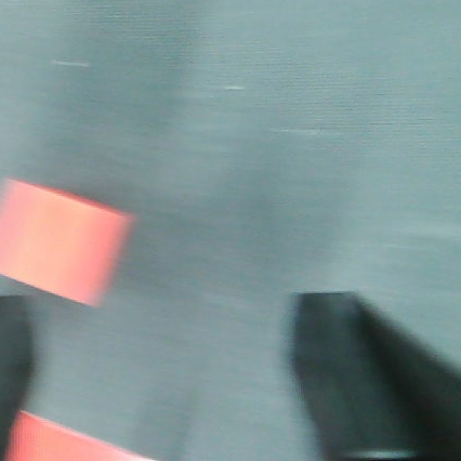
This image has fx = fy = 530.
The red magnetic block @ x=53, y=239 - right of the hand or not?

no

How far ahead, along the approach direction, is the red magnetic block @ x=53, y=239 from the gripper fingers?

2.8 inches

